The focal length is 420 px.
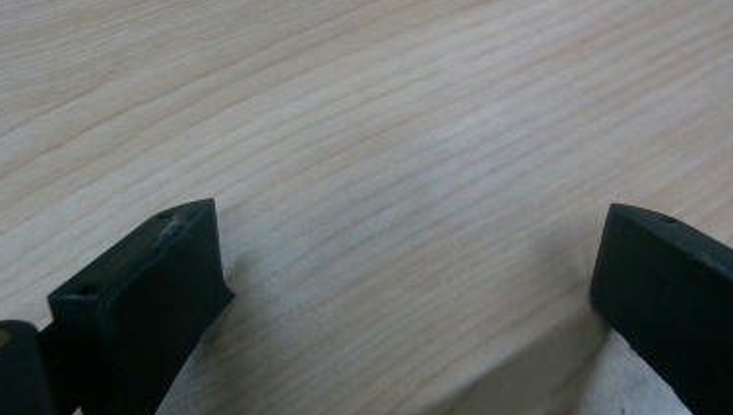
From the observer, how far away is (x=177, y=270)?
7.5 cm

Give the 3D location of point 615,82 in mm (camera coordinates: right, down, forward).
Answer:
(75, -38, 126)

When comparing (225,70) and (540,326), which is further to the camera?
(225,70)

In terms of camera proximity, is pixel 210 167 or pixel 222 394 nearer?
pixel 222 394

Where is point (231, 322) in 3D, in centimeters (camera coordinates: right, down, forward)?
(-3.0, 2.6, 9.5)

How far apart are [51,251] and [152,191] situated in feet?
0.088

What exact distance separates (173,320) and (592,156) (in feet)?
0.359

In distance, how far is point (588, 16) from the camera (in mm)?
138

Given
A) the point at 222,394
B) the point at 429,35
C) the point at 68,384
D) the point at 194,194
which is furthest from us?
the point at 429,35

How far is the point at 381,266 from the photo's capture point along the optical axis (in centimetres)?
10.1

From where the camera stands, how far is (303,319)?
0.095m

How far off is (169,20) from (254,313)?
10.3 centimetres

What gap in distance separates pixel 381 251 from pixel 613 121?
78 millimetres

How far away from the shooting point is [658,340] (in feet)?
0.237

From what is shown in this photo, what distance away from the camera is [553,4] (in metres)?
0.141

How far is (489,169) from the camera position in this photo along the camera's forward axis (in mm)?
112

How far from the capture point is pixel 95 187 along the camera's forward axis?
11.0 centimetres

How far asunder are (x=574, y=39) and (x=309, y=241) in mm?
106

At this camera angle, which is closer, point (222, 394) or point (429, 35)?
point (222, 394)

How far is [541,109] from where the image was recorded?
12.1 centimetres

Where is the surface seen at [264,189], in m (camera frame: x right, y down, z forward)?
(-0.026, -0.005, 0.110)

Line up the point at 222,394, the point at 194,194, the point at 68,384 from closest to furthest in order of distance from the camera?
the point at 68,384 < the point at 222,394 < the point at 194,194

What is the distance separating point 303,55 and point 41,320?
0.320ft
